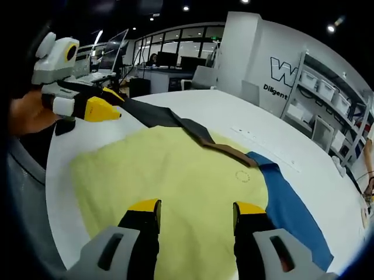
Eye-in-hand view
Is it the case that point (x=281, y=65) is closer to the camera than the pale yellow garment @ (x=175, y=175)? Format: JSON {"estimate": false}
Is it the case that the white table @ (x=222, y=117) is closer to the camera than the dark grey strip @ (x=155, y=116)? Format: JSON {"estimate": false}
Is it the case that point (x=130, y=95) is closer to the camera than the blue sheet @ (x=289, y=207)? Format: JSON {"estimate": false}
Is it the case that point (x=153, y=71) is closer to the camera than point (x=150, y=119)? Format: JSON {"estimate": false}
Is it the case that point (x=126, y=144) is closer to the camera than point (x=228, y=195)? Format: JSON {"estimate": false}
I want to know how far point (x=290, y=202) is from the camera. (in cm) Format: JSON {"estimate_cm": 19.3}
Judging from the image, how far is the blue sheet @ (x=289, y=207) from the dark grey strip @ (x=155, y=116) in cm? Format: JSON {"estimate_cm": 45.2}
